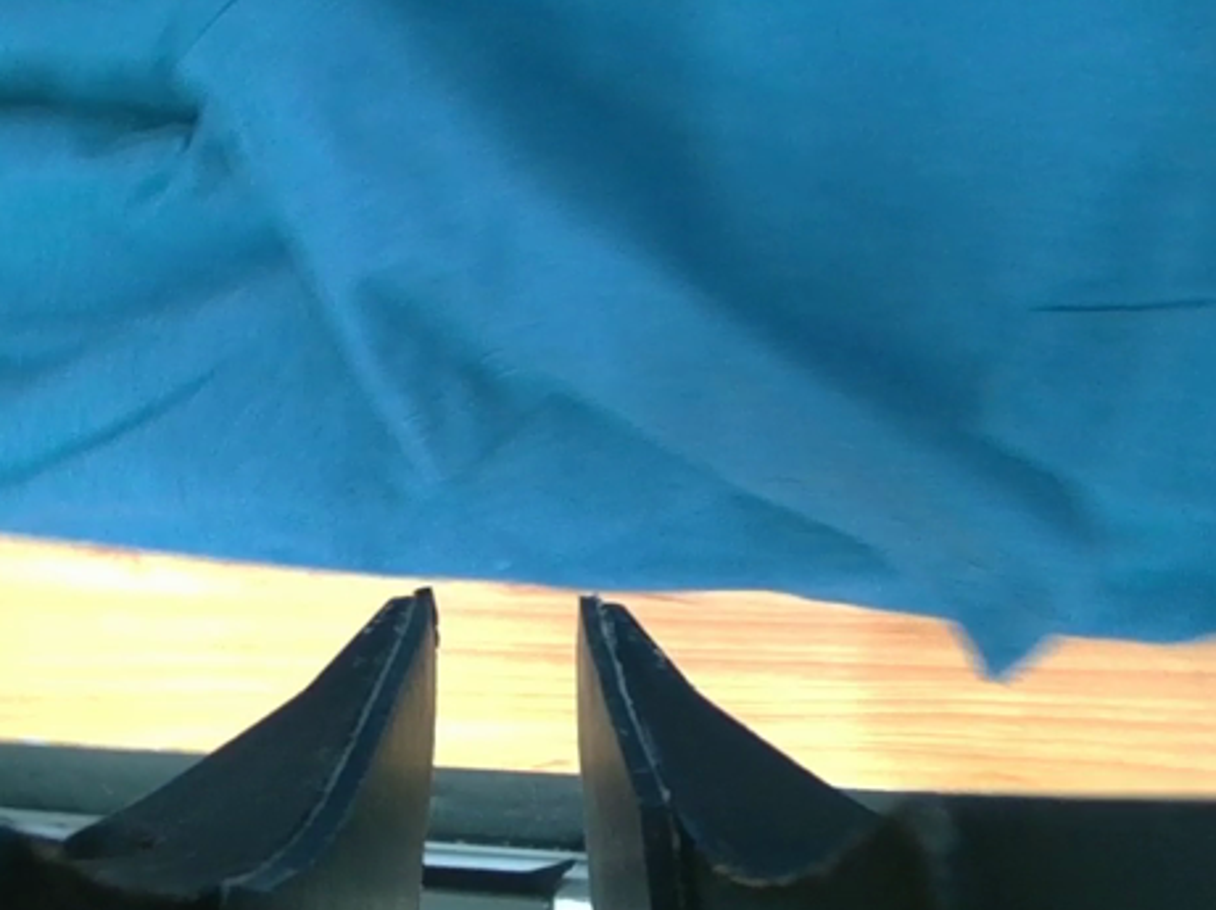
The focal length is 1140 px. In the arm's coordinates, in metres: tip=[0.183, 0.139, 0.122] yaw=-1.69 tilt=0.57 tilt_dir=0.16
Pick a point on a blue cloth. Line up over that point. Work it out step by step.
Blue cloth: at (563, 225)
Spot straight below the gripper: (584, 426)
Gap right in the image ~ -0.003 m
Gap up in the image ~ 0.043 m
Image right, in the arm's axes = (cos(yaw), sin(yaw)) = (cos(-1.69), sin(-1.69)) = (-0.119, -0.993)
Image up, in the arm's axes = (-sin(yaw), cos(yaw)) = (0.993, -0.119)
Move = gap right * image right + gap up * image up = -0.003 * (-0.119, -0.993) + 0.043 * (0.993, -0.119) = (0.043, -0.002) m
Goal = tip + move = (0.183, 0.139) + (0.043, -0.002) = (0.226, 0.137) m
Distance to move = sqrt(0.043**2 + (-0.002)**2) = 0.043 m
Lined up to begin with (within 0.02 m)? 0.043 >= 0.02, so no
